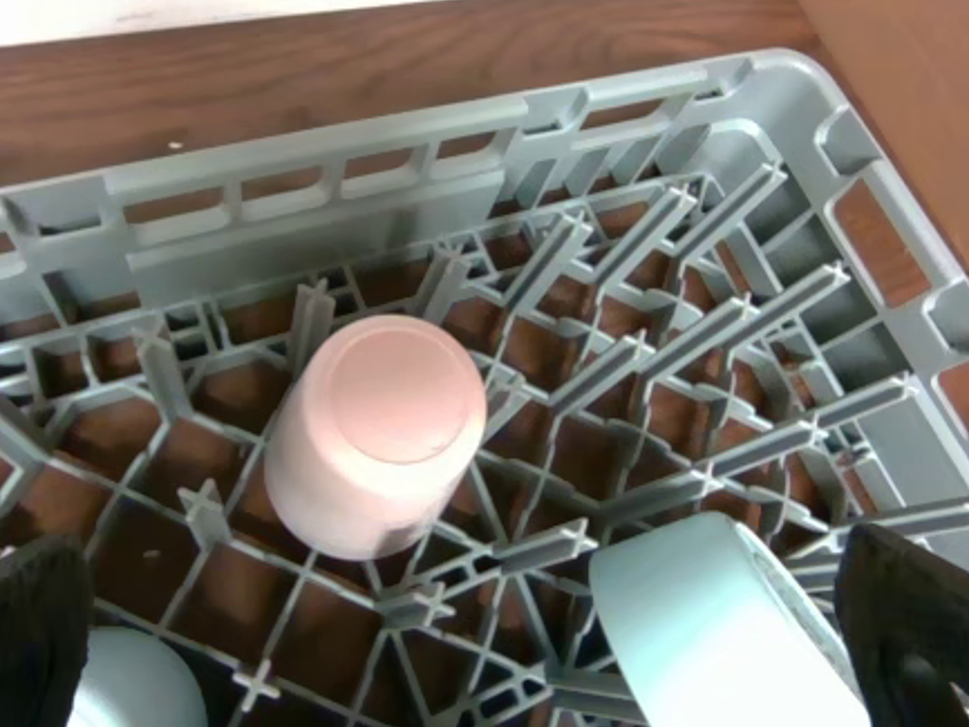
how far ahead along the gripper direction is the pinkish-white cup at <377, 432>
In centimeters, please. Approximately 10.9 centimeters
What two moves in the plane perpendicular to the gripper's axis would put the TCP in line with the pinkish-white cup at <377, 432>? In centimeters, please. Left by 2.7 centimeters and down by 4.6 centimeters
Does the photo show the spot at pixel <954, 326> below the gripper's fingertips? No
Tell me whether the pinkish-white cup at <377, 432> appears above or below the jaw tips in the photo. Above
